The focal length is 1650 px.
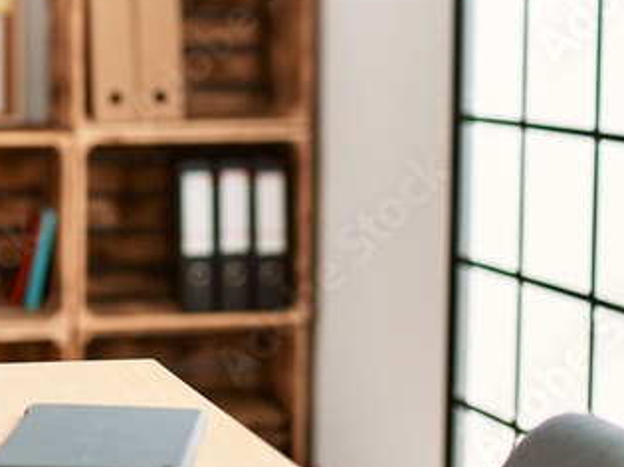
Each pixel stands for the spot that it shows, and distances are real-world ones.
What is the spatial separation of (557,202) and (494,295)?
0.31m

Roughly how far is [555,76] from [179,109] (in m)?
1.09

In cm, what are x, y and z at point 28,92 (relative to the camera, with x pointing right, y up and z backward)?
(-71, 35, -409)

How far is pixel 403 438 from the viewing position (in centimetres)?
370

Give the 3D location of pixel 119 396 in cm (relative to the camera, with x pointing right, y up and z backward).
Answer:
(-20, -17, -171)

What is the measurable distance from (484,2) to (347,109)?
1.94ft

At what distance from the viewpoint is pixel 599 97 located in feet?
9.82

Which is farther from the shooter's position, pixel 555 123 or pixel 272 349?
pixel 272 349

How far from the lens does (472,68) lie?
3426 mm

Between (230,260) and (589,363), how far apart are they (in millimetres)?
1140

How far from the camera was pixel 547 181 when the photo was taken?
10.4 feet

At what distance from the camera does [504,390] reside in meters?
3.34

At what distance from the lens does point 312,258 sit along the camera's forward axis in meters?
4.09

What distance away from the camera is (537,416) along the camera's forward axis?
3.21m

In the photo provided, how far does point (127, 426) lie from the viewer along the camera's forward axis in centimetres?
154

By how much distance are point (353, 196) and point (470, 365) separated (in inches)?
22.6

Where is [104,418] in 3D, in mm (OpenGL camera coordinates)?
(-197, -176, -1558)

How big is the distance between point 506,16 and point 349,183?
0.71 m

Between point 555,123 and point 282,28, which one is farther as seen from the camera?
point 282,28

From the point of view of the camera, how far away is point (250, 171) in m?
3.96
